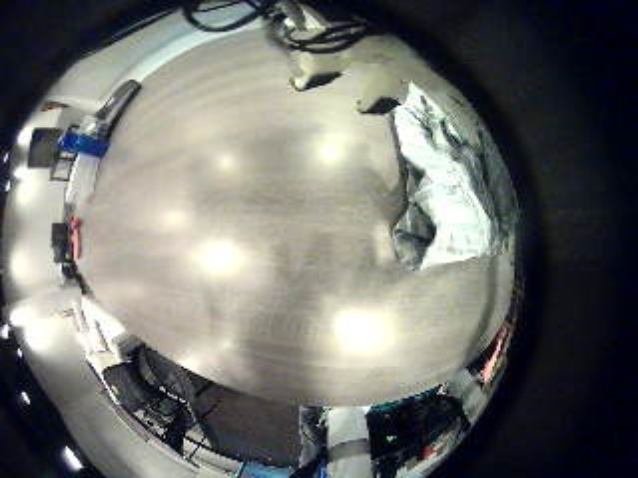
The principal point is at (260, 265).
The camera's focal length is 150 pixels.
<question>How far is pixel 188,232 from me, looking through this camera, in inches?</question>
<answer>Approximately 7.9 inches.</answer>
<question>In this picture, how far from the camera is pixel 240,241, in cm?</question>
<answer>Approximately 18.0 centimeters.</answer>
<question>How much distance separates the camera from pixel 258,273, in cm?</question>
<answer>Approximately 17.9 centimeters.</answer>
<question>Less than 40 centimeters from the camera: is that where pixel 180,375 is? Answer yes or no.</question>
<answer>No.</answer>
